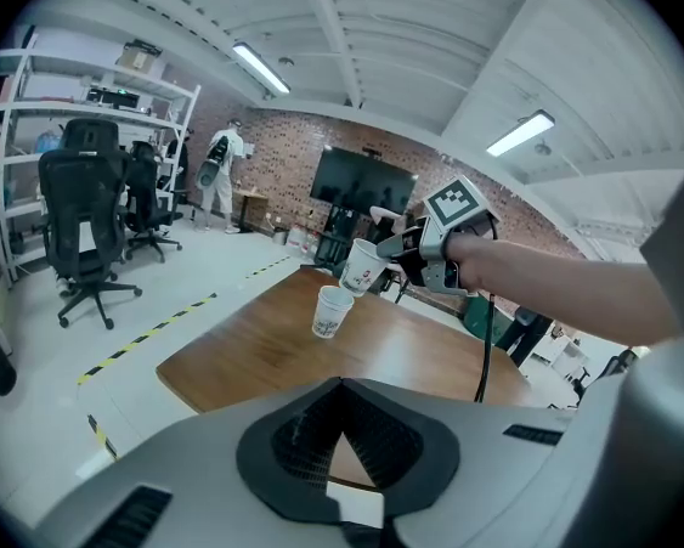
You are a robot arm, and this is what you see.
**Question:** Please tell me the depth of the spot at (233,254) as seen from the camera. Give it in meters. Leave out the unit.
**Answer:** 2.21

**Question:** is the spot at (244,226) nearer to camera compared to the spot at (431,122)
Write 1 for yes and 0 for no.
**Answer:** 0

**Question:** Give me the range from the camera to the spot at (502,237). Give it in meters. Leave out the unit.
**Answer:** 2.61

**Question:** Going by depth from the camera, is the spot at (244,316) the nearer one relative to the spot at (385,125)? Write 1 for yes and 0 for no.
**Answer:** 1

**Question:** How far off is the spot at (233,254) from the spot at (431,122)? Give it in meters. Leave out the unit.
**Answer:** 3.67

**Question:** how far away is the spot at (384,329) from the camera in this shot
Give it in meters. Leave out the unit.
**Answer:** 0.51

